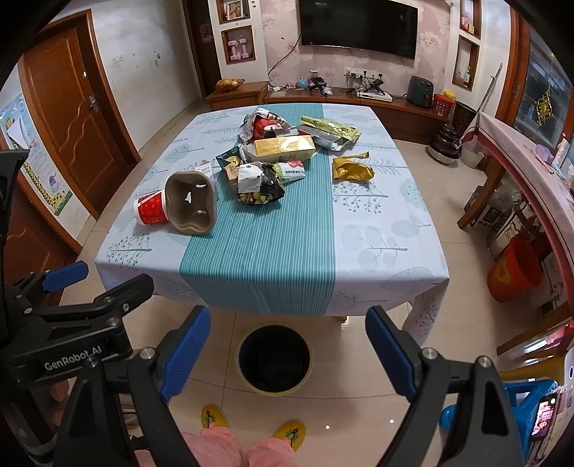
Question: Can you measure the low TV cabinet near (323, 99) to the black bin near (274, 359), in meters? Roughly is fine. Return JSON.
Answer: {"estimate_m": 1.84}

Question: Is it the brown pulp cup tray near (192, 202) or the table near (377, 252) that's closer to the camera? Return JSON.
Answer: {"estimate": "table"}

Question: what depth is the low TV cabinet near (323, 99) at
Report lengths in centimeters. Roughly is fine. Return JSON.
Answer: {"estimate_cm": 150}

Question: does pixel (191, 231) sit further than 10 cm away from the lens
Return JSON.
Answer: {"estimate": true}

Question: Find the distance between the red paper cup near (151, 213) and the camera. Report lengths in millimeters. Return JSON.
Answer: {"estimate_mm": 330}

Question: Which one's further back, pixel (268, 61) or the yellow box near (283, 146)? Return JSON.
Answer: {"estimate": "pixel (268, 61)"}

